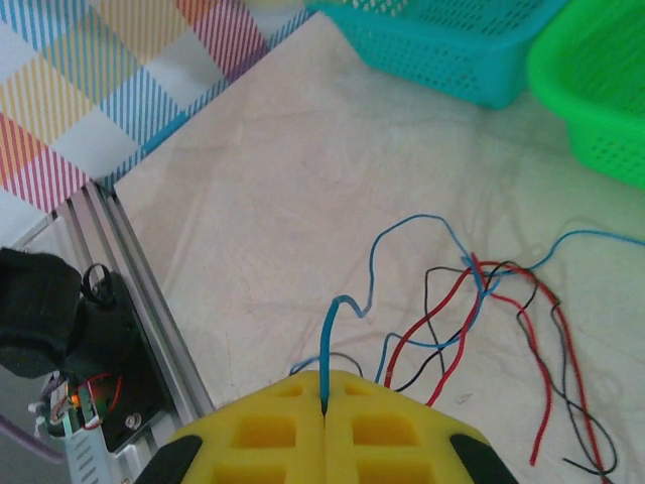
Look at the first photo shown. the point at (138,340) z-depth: 40.2 cm
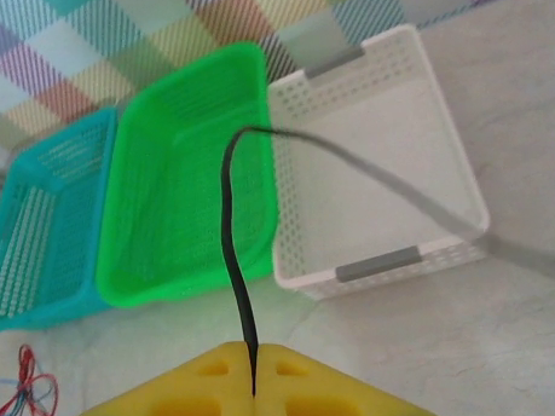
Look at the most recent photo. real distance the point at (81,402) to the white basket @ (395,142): 54.5 cm
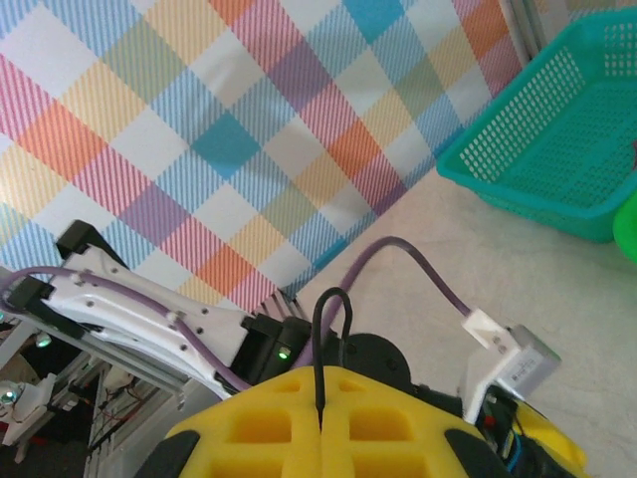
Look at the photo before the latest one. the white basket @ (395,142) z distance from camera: 59.7 cm
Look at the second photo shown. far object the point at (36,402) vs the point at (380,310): The point at (36,402)
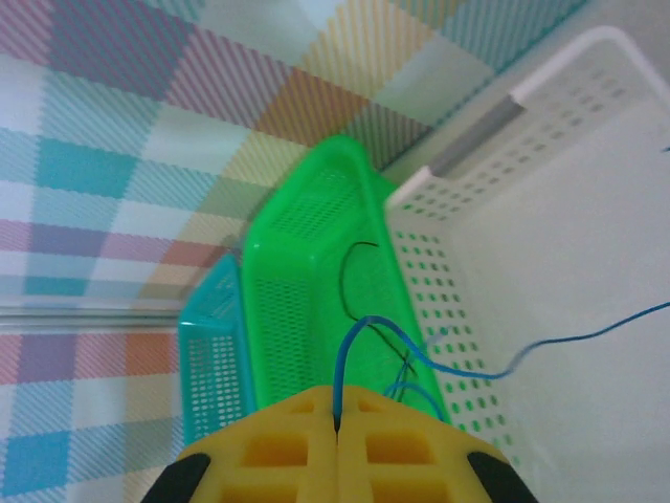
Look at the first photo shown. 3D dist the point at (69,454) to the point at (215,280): 21.3 cm
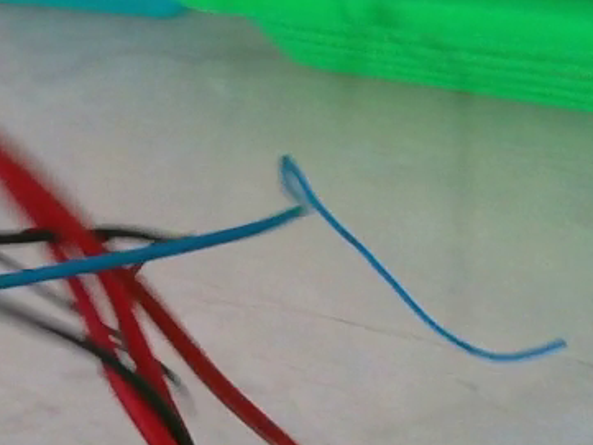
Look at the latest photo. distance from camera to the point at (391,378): 26.1 cm
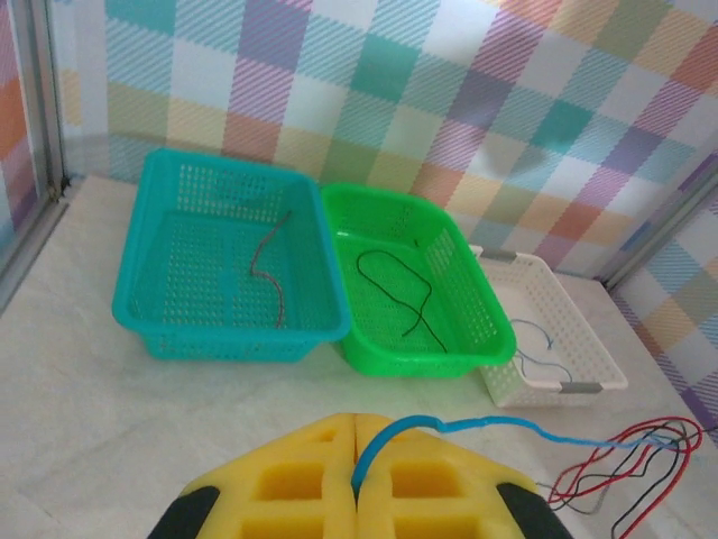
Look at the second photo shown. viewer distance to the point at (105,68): 75.0 cm
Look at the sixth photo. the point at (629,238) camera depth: 101.2 cm
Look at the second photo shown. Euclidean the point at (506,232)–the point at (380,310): 14.8 cm
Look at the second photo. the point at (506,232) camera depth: 49.0 cm
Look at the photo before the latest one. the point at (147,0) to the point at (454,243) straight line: 21.7 cm
